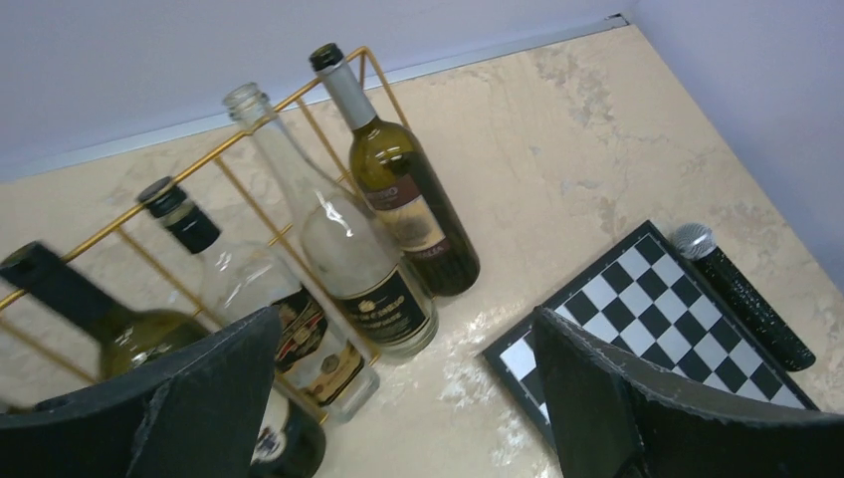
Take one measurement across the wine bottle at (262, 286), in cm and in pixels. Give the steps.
Real size ≈ 6.0 cm
Endpoints: (231, 321), (285, 262)
Size in pixels = √((285 − 231)² + (321 − 262)²) = 80 px
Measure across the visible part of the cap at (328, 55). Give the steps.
Real size ≈ 2.6 cm
Endpoints: (311, 64), (340, 50)
Size in pixels = √((340 − 311)² + (64 − 50)²) = 32 px
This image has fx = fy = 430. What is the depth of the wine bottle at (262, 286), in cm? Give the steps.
Distance from the camera = focal length × real size / size in pixels = 430 × 6.0 / 80 = 32.2 cm
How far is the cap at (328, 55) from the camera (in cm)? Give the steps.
Distance from the camera = focal length × real size / size in pixels = 430 × 2.6 / 32 = 34.9 cm
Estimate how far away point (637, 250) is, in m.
0.581
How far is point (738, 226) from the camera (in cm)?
65.2
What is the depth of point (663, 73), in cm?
75.3
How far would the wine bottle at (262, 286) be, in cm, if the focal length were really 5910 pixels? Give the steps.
Distance from the camera = focal length × real size / size in pixels = 5910 × 6.0 / 80 = 443.2 cm
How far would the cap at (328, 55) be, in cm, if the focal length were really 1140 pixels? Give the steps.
Distance from the camera = focal length × real size / size in pixels = 1140 × 2.6 / 32 = 92.6 cm
